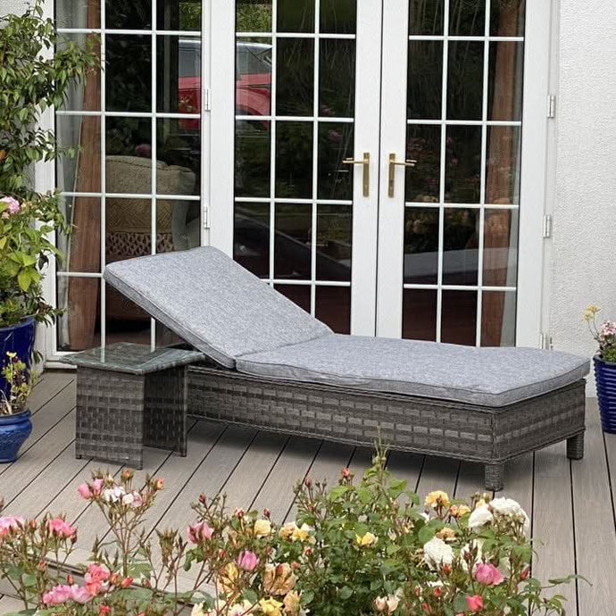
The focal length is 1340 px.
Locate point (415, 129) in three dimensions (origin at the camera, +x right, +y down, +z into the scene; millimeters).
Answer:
(518, -858, 6477)

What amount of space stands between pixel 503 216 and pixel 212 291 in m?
1.63

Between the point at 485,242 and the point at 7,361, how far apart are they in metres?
2.35

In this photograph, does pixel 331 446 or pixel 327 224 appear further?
pixel 327 224

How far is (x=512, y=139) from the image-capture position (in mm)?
6438

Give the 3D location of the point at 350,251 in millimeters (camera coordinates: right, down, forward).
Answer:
(207, -277, 6574)

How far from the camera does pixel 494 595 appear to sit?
244cm

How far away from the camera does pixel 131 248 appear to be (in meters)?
6.78

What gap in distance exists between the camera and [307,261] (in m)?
6.65

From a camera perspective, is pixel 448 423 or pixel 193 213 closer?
pixel 448 423

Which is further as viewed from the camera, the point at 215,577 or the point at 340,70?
the point at 340,70

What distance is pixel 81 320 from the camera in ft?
22.5

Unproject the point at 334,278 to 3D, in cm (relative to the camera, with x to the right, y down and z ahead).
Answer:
(13, -15, 663)

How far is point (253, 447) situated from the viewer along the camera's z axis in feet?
18.0

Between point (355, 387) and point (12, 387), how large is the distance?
132cm

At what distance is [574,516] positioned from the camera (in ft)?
15.1

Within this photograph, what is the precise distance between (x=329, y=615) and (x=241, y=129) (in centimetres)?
414

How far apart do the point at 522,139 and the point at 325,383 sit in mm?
1930

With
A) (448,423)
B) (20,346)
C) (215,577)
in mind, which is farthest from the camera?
(20,346)

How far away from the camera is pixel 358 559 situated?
2.79 meters

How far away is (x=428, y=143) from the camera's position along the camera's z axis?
6.48m

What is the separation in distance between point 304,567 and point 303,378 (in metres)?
2.38

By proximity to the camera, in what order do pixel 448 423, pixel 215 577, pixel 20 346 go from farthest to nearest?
pixel 20 346 → pixel 448 423 → pixel 215 577
